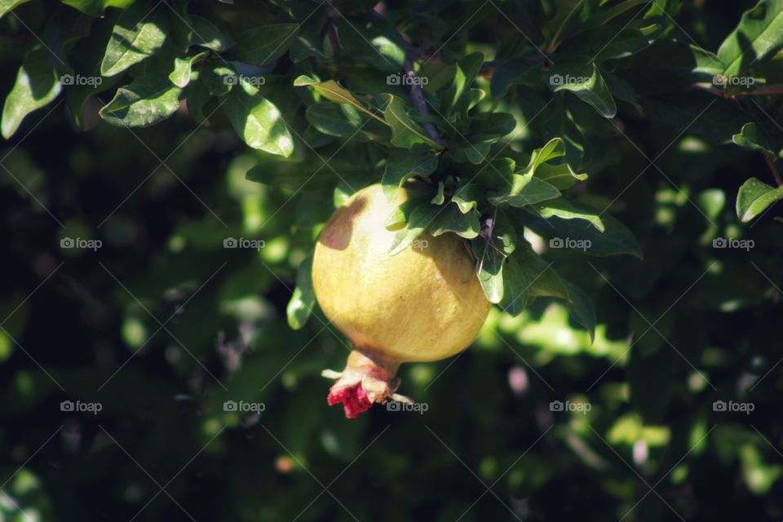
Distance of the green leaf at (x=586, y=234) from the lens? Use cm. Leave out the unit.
62.3
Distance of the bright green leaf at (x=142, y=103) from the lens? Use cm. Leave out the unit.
57.8
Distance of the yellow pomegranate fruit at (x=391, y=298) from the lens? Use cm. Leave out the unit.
57.4
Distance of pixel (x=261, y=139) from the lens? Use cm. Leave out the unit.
60.0
